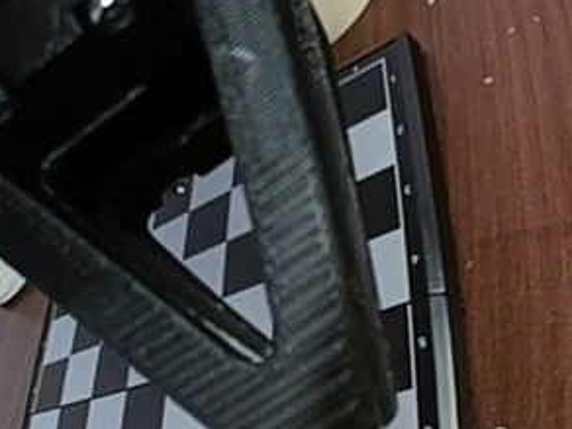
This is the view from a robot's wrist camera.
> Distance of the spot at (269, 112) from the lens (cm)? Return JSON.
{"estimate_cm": 7.7}
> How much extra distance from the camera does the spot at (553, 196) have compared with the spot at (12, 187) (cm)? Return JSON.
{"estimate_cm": 14.7}
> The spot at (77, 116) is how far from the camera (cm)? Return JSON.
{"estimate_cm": 9.2}
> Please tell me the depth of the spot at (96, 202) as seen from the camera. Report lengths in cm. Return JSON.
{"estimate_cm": 11.0}
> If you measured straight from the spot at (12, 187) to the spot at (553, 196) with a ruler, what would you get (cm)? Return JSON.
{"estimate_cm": 19.8}
